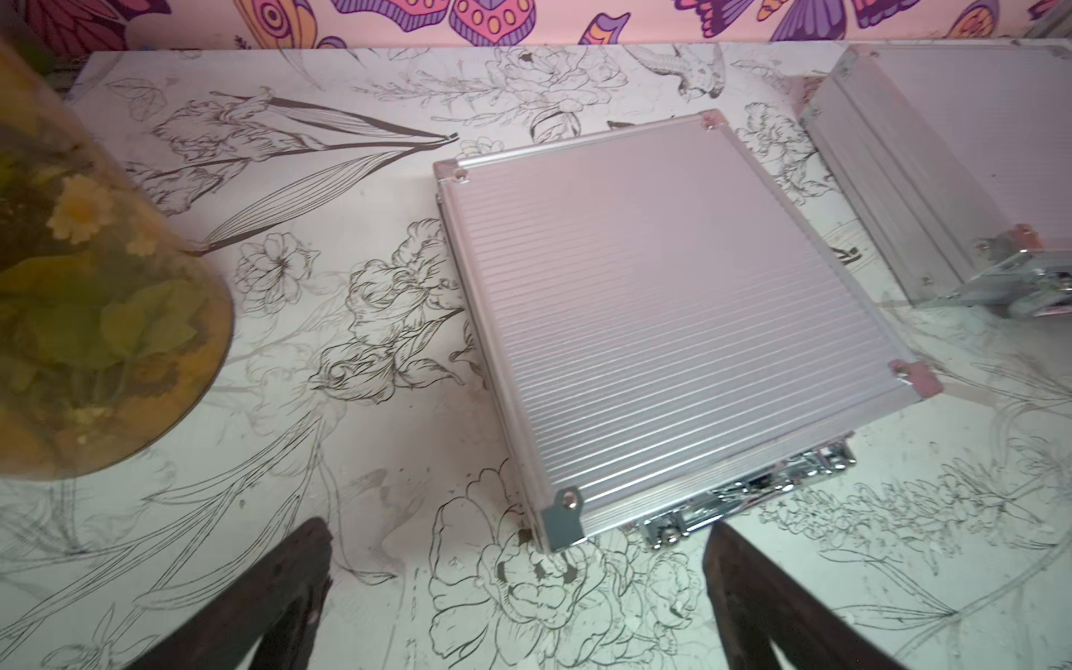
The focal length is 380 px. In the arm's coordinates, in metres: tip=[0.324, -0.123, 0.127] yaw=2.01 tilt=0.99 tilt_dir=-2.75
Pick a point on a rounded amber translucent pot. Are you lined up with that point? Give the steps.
Rounded amber translucent pot: at (117, 312)
Going straight down, the gripper lands at: (503, 549)
Error right in the picture ≈ -0.203 m
Error up in the picture ≈ 0.099 m
Picture right, in the arm's axes = (cos(yaw), sin(yaw)) = (cos(2.01), sin(2.01)) = (-0.425, 0.905)
Picture up, in the arm's axes = (-sin(yaw), cos(yaw)) = (-0.905, -0.425)
Move = error right × picture right + error up × picture up = -0.203 × (-0.425, 0.905) + 0.099 × (-0.905, -0.425) = (-0.003, -0.226) m
Target = tip + move = (0.324, -0.123) + (-0.003, -0.226) = (0.321, -0.349) m
Length of the move = √((-0.003)² + (-0.226)²) = 0.226 m
Lined up (within 0.02 m)? 0.226 ≥ 0.02, so no
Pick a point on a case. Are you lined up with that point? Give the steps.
Case: at (694, 354)
Going straight down, the gripper lands at: (503, 549)
Error right in the picture ≈ 0.089 m
Error up in the picture ≈ 0.076 m
Picture right, in the arm's axes = (cos(yaw), sin(yaw)) = (cos(2.01), sin(2.01)) = (-0.425, 0.905)
Picture up, in the arm's axes = (-sin(yaw), cos(yaw)) = (-0.905, -0.425)
Move = error right × picture right + error up × picture up = 0.089 × (-0.425, 0.905) + 0.076 × (-0.905, -0.425) = (-0.107, 0.048) m
Target = tip + move = (0.324, -0.123) + (-0.107, 0.048) = (0.217, -0.075) m
Length of the move = √((-0.107)² + 0.048²) = 0.117 m
Lined up (within 0.02 m)? 0.117 ≥ 0.02, so no
